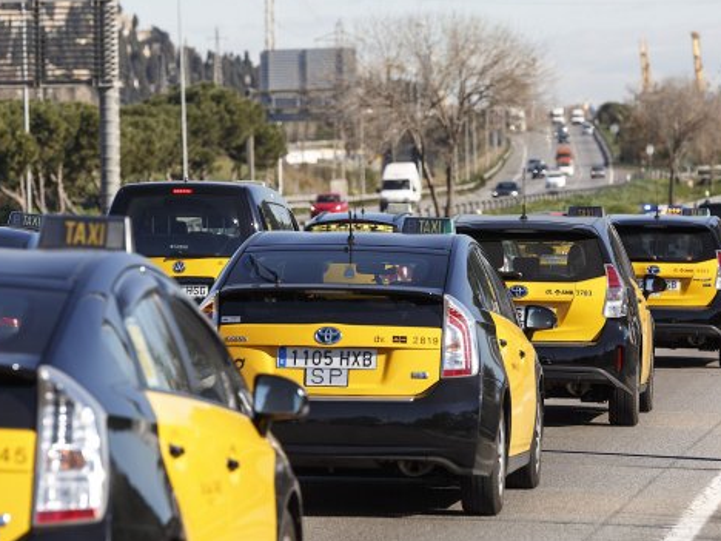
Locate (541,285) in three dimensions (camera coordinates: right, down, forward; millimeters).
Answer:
(1360, 116, 16438)

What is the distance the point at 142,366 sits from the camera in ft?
19.3

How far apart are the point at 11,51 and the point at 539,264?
43259 mm

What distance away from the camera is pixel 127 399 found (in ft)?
18.2

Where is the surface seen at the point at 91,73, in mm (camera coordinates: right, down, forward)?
(-6851, -5026, 55877)

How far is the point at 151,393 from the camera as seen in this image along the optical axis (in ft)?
18.9

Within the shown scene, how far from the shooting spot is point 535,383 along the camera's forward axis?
12.8m

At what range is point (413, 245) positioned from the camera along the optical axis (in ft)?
38.4

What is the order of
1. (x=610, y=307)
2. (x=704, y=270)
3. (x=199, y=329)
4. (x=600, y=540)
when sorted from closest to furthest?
(x=199, y=329) < (x=600, y=540) < (x=610, y=307) < (x=704, y=270)

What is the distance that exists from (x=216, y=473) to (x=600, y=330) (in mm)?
10407

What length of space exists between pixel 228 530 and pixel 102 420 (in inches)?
39.6

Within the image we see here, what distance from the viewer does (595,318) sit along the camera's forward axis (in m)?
16.3

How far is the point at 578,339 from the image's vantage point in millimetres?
16312

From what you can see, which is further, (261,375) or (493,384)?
(493,384)

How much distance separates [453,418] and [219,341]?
402 cm

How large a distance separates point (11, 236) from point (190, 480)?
9838 millimetres

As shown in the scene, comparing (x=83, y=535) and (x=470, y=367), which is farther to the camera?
(x=470, y=367)

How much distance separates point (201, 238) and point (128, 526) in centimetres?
1509

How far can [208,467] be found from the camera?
6.04 metres

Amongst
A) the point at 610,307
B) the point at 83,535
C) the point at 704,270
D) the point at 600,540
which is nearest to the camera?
the point at 83,535

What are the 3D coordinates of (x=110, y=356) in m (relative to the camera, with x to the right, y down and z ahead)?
(-0.64, 0.22, 5.62)

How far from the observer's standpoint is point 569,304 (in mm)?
16389
